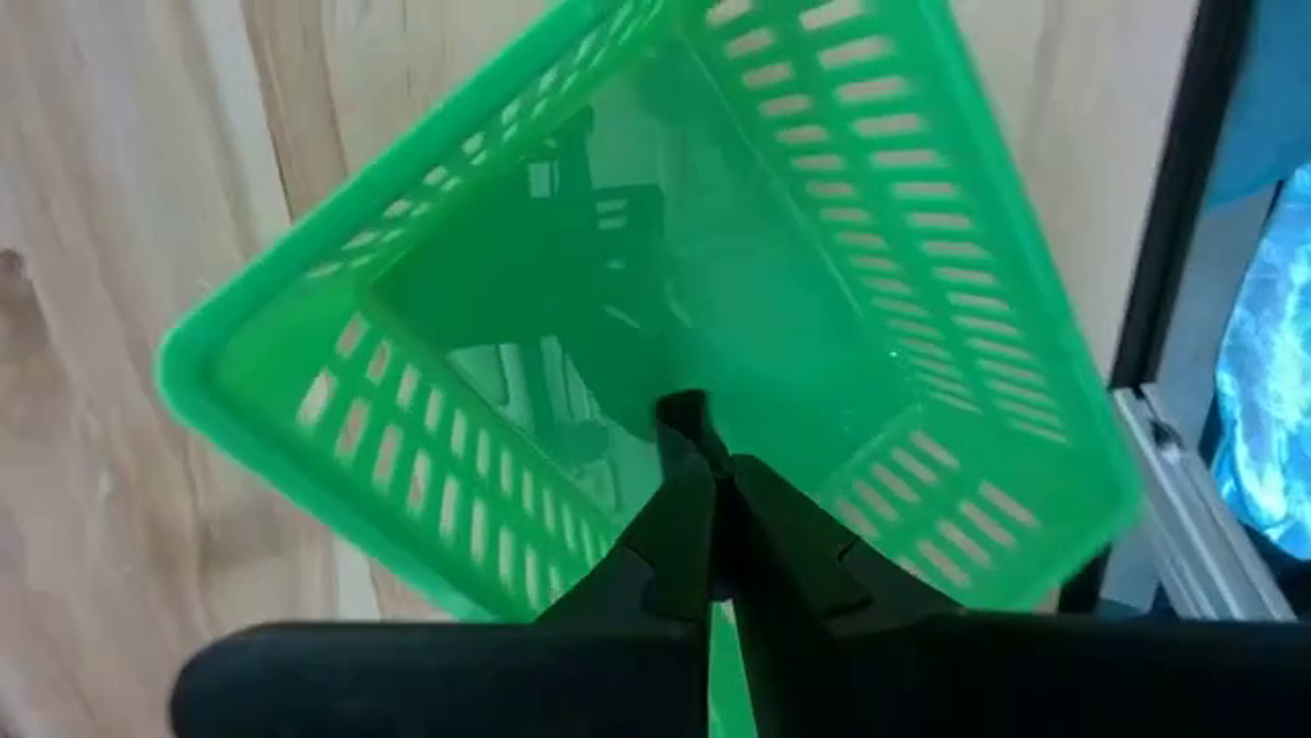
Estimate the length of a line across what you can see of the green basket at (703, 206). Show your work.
Real size ≈ 13.2 cm
Opposite edges: (190, 317), (1064, 298)
Size in pixels = √((1064 - 190)² + (317 - 298)²) = 874 px
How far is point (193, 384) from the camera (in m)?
0.08
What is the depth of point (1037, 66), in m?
0.17
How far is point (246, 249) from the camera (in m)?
0.13
